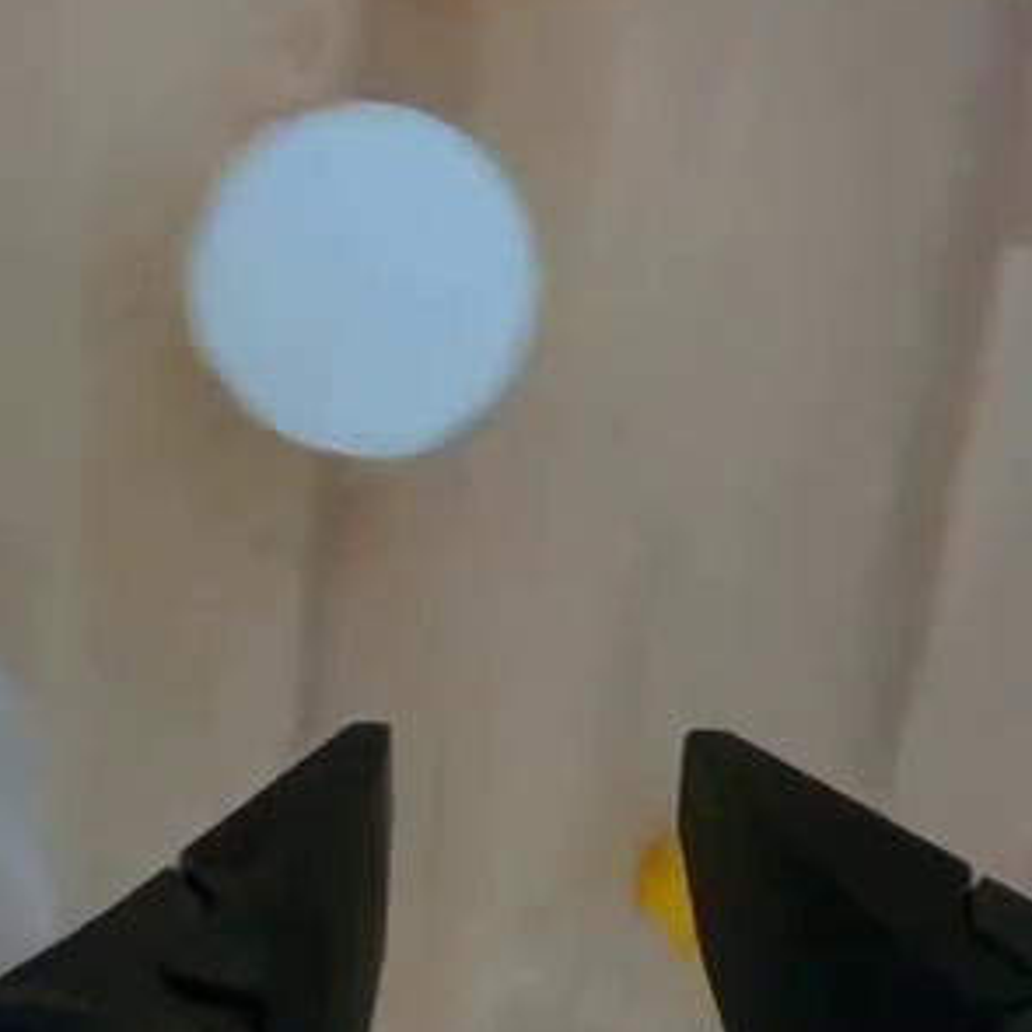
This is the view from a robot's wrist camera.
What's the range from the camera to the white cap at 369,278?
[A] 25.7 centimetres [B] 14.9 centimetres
B
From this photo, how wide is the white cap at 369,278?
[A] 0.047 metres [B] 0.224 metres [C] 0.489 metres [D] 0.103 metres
A
